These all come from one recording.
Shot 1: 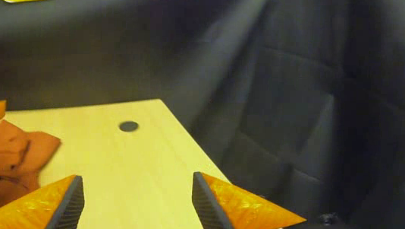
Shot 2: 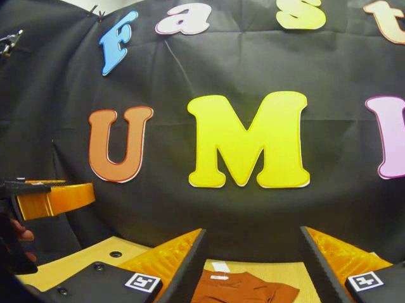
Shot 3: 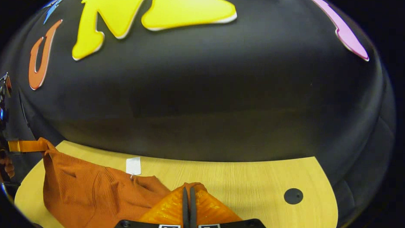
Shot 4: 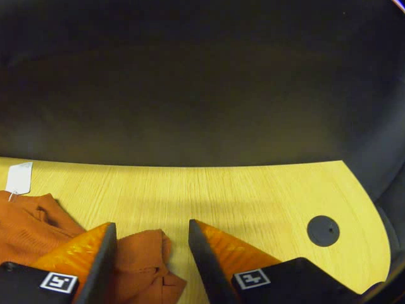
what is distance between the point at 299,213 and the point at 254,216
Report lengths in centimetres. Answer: 7.3
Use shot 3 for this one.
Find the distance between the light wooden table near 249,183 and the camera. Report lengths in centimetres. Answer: 31.9
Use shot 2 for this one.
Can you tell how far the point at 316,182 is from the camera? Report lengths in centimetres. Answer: 55.6
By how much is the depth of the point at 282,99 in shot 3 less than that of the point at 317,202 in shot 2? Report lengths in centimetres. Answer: 26.6
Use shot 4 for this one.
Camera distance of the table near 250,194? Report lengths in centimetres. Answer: 28.7
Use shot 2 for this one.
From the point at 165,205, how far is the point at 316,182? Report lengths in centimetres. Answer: 51.9
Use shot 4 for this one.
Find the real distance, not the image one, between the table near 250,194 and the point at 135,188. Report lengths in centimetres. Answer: 16.4
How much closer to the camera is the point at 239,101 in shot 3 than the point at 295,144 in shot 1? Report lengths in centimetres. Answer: 55.2
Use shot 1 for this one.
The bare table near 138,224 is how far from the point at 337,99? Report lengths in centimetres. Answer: 67.4
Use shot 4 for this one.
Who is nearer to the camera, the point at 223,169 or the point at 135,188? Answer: point at 135,188
